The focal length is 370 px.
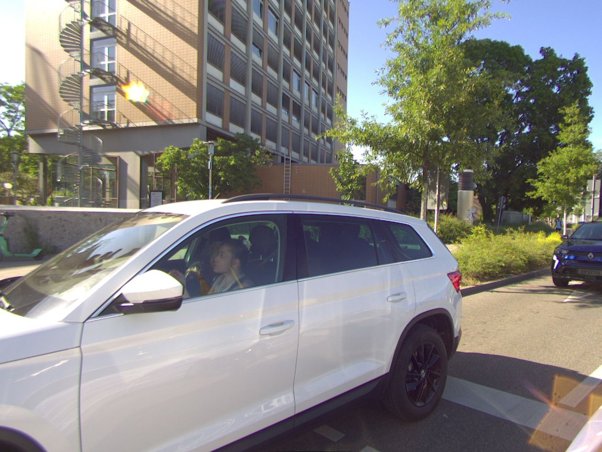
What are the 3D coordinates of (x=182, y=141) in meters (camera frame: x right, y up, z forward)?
(-8.74, 6.04, 27.78)

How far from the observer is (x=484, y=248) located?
10.5 meters

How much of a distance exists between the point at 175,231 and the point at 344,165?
67.0 feet

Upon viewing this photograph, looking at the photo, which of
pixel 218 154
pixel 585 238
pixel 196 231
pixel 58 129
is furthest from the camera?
pixel 58 129

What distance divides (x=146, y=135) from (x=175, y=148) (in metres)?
6.04

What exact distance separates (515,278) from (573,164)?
9.52 m

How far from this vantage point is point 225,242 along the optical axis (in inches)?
81.3

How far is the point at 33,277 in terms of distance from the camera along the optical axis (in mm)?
2597

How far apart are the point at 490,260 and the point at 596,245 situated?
2221 millimetres

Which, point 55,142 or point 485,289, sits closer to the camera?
point 485,289

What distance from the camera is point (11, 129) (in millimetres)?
49081

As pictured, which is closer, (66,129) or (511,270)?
(511,270)

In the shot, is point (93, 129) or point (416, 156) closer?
point (416, 156)

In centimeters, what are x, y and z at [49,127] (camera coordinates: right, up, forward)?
(-2120, 802, 3214)

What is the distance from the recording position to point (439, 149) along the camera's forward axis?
26.7ft

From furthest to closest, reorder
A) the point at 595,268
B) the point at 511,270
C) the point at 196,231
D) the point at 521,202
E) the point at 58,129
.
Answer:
the point at 521,202 → the point at 58,129 → the point at 511,270 → the point at 595,268 → the point at 196,231

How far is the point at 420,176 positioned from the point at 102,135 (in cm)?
2972

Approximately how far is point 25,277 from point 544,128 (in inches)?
1459

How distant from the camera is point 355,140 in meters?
8.29

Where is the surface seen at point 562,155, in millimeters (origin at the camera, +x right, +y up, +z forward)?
(11544, 2983, 16068)

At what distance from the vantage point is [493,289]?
8153 mm

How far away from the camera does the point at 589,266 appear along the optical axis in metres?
7.77

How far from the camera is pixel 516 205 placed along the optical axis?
45.9 m
